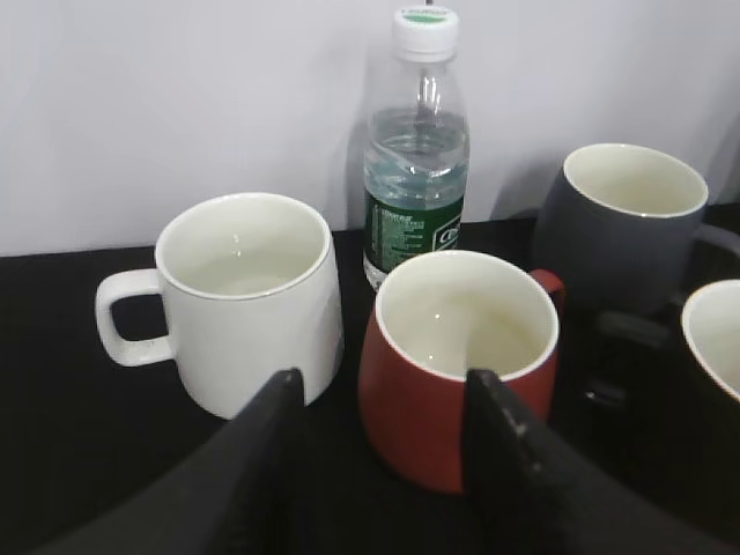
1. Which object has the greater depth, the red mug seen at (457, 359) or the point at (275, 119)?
the point at (275, 119)
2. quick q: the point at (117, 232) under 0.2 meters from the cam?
no
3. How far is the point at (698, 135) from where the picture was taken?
approx. 39.8 centimeters
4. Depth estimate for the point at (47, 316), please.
approx. 32.7 centimeters
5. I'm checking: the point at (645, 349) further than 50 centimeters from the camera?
no
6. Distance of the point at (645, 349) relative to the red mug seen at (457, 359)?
approx. 8.1 centimeters
